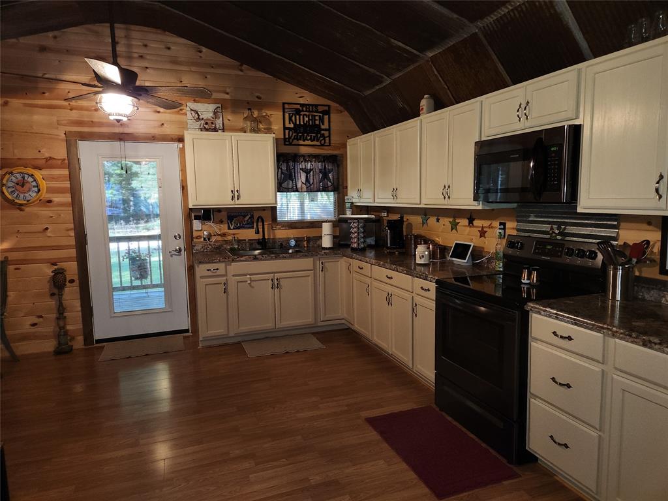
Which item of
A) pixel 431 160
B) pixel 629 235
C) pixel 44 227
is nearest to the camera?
pixel 629 235

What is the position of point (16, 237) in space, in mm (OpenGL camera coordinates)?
(-3027, 128, -4285)

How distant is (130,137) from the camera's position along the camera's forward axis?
14.8 feet

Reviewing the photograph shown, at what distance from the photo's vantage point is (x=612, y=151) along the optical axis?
223cm

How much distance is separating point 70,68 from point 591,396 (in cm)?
494

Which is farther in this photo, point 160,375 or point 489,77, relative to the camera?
point 160,375

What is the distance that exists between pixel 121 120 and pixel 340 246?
2.70 m

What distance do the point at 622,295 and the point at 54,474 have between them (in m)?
3.21

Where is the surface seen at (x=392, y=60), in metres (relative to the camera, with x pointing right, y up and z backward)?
(0.48, 1.55, -3.68)

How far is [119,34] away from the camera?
4395 millimetres

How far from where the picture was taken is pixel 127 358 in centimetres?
425

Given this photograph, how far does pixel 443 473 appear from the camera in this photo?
2.42 meters

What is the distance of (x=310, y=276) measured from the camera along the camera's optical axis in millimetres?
4730

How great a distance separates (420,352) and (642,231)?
5.45 ft

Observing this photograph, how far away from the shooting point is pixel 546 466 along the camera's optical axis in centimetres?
242

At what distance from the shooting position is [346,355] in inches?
166

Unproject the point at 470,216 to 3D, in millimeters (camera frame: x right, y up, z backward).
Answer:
(1169, 287, -3844)

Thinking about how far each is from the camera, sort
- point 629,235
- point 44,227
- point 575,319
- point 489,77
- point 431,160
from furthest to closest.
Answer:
point 44,227 → point 431,160 → point 489,77 → point 629,235 → point 575,319

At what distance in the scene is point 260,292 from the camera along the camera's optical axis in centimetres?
457

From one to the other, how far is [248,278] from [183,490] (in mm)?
2382

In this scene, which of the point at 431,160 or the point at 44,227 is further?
the point at 44,227

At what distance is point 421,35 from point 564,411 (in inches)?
99.6

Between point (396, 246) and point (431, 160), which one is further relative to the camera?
point (396, 246)
